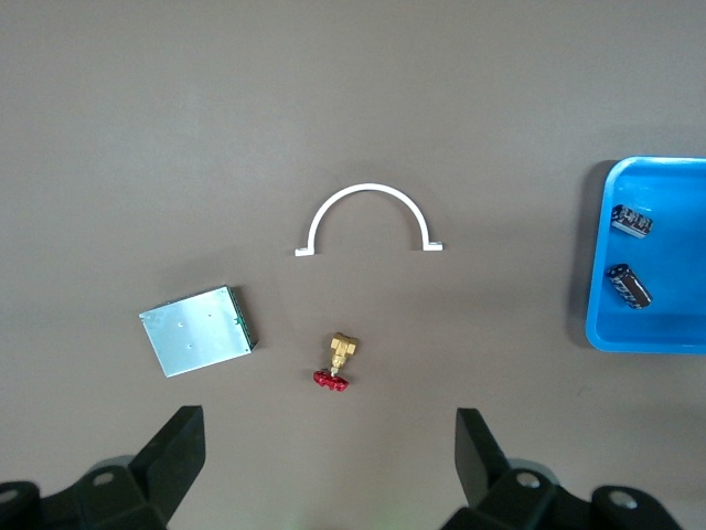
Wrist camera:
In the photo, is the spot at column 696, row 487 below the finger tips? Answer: yes
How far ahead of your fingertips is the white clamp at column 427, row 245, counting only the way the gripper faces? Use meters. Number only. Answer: 0.414
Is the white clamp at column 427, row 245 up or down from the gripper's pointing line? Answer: up
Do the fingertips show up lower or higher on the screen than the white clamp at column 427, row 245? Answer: lower
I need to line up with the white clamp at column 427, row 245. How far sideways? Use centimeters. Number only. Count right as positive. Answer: 10.4
